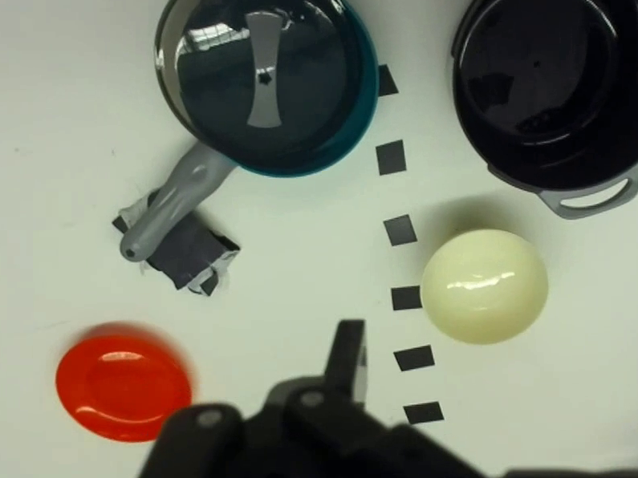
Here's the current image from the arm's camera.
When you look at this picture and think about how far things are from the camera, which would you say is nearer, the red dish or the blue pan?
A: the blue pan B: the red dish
A
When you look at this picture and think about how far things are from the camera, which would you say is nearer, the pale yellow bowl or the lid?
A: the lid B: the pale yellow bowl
A
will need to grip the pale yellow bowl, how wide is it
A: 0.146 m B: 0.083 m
B
